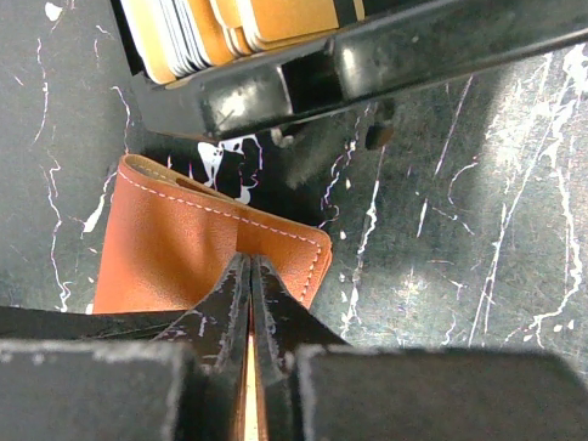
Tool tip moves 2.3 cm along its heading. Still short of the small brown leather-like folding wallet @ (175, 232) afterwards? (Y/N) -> N
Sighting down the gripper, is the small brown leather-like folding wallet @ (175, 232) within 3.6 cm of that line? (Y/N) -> Y
